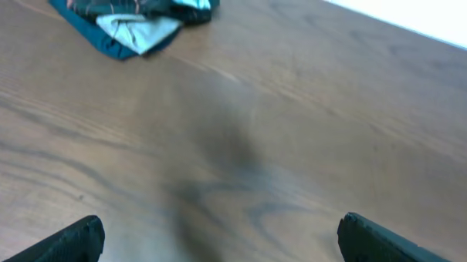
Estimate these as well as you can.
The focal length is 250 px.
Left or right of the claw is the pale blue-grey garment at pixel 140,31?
left
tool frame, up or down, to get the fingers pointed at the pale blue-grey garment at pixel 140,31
up
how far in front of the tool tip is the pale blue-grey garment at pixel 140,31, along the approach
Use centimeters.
35.4
